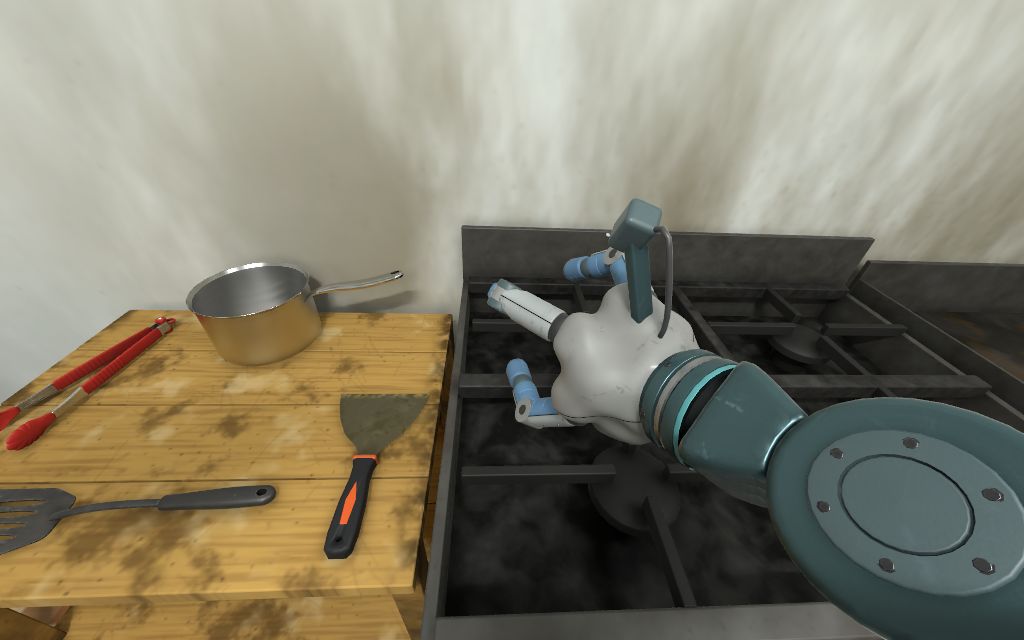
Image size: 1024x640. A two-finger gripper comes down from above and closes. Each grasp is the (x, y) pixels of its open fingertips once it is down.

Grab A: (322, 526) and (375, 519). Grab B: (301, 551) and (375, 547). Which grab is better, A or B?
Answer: A

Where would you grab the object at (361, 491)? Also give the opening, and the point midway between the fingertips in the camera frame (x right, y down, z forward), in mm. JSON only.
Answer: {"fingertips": [[333, 504], [376, 503]], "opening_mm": 52, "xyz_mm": [-192, 225, 446]}

